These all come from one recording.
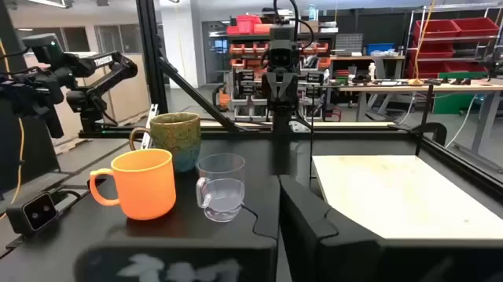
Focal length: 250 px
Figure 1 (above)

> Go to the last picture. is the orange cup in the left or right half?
left
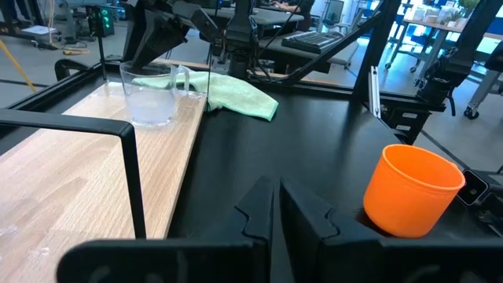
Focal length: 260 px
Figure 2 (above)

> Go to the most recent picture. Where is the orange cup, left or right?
right
